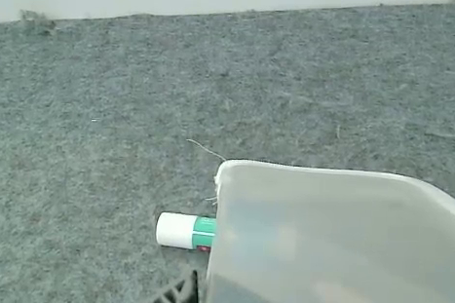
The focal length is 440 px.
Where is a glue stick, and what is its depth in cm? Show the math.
Location: (183, 231)
Endpoints: (183, 248), (188, 215)
Size in pixels = √((188 − 183)² + (248 − 215)²) = 33 px
Actual size ≈ 1.8 cm
Distance = focal length × actual size / size in pixels = 440 × 1.8 / 33 = 24.0 cm
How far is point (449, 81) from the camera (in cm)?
29.3
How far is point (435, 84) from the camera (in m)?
0.292
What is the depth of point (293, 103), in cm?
29.4
